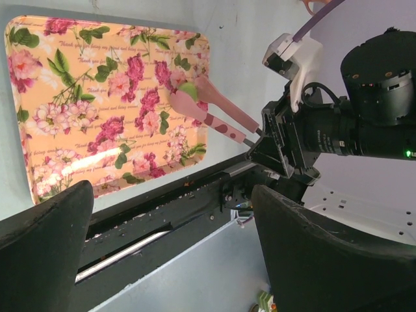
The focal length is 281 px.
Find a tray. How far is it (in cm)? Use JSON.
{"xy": [65, 97], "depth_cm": 32.3}
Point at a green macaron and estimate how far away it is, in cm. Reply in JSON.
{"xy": [189, 91], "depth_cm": 43.7}
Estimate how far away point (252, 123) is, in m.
0.422
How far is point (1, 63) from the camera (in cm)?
27.5
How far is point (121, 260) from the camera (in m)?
0.434
